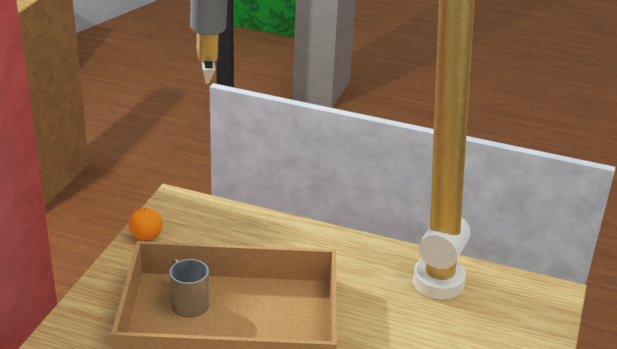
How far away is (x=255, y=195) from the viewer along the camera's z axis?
2.44m

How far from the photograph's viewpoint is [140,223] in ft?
6.34

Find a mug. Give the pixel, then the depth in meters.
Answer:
(189, 287), 1.740 meters

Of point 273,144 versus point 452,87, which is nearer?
point 452,87

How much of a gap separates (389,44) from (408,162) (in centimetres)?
272.0

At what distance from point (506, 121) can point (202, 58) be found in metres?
2.67

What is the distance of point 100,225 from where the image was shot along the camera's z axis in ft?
11.57

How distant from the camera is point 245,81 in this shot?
14.724 ft

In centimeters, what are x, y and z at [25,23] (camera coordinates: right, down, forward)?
(-94.0, -50.1, 321.6)

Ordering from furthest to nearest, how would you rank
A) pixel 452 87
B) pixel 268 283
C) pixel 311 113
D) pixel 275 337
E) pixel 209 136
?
pixel 209 136 → pixel 311 113 → pixel 268 283 → pixel 275 337 → pixel 452 87

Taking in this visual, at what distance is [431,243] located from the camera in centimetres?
180.0

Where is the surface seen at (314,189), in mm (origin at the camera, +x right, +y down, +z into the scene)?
(15, 36, 2368)

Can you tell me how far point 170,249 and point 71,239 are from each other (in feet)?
5.59

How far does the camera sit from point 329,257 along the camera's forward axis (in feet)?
6.07

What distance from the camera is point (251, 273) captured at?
1876 millimetres

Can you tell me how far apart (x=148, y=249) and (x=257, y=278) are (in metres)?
0.22

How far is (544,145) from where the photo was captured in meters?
4.12

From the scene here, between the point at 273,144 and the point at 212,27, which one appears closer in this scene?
the point at 212,27
